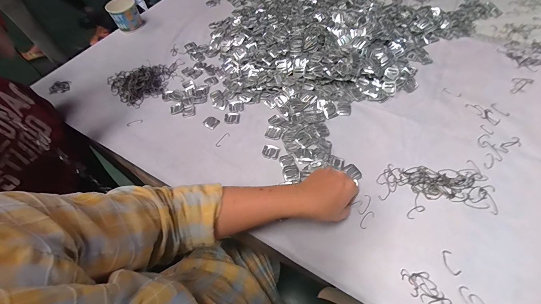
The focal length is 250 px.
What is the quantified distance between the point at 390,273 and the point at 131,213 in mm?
378

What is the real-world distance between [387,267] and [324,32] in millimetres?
545

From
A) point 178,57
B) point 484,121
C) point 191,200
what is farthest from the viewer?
point 178,57

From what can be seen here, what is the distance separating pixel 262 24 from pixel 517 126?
652mm

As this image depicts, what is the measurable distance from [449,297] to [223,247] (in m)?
0.380

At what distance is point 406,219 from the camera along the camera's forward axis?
43.4 cm

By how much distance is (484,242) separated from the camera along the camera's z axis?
16.03 inches

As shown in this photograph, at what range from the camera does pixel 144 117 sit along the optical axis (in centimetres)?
61.4

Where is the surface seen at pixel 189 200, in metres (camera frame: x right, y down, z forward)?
(-0.109, 0.065, 0.337)

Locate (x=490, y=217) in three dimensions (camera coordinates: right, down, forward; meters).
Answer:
(0.374, 0.112, 0.427)

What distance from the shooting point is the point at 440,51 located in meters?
0.667

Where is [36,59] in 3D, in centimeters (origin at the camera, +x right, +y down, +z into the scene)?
(-184.9, -73.2, 198.7)

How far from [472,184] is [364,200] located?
0.200 m

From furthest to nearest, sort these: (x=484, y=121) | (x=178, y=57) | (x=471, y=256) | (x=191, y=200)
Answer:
(x=178, y=57)
(x=484, y=121)
(x=471, y=256)
(x=191, y=200)

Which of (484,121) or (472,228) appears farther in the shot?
(484,121)

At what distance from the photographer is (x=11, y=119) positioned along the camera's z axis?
50.3cm

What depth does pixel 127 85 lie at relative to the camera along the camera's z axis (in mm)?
652

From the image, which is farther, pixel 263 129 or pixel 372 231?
pixel 263 129

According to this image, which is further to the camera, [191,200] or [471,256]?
[471,256]

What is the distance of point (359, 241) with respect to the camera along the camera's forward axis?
418 mm

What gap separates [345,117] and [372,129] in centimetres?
6.2

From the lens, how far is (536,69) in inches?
23.55

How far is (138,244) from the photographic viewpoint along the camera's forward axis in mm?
255
